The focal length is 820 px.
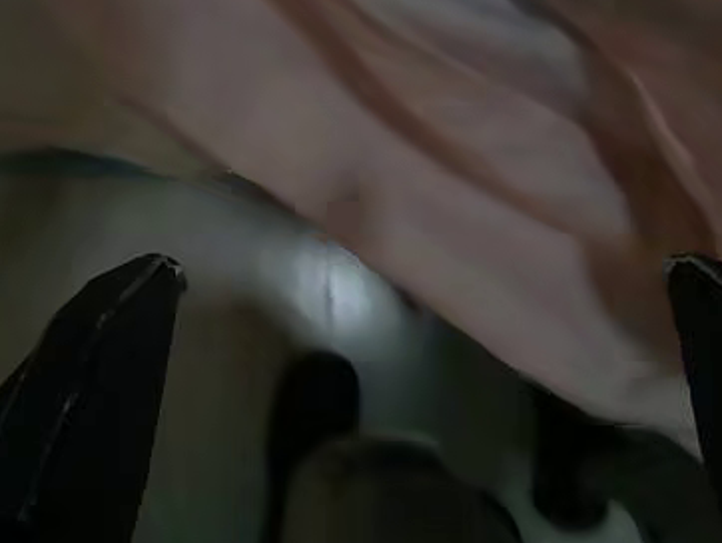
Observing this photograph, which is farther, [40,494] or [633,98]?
[633,98]

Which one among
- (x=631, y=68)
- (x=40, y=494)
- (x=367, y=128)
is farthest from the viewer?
(x=367, y=128)

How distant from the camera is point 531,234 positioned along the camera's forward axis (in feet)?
0.826

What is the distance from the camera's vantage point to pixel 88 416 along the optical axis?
0.268ft

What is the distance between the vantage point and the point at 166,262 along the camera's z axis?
114mm

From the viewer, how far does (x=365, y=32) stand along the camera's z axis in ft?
0.728

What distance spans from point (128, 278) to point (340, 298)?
0.524 metres

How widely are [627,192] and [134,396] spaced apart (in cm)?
17.5

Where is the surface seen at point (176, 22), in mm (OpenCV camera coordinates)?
(-57, -76, 244)

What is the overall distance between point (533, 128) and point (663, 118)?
4.3cm

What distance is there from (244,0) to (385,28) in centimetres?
4.8

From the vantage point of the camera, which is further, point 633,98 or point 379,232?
point 379,232

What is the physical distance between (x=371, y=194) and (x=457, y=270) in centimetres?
3.7

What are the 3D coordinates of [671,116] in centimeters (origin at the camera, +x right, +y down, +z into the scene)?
(7.2, -3.6, 18.6)

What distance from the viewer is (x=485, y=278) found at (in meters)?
0.263

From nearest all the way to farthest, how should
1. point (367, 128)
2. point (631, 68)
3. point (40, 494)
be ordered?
point (40, 494), point (631, 68), point (367, 128)

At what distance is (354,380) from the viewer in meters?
0.625

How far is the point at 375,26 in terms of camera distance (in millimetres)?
220

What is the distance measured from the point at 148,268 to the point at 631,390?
0.207 metres

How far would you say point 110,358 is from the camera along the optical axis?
8.8 centimetres

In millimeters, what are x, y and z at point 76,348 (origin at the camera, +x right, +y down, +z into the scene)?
(-28, 8, 82)

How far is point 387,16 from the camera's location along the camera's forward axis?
0.217 m
